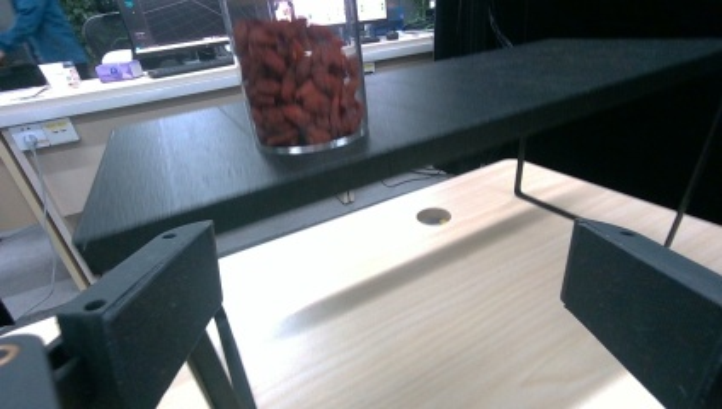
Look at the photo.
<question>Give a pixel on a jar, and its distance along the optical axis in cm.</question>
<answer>[298, 72], 19.8 cm</answer>
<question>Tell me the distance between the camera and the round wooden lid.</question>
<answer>can't see any round wooden lid</answer>
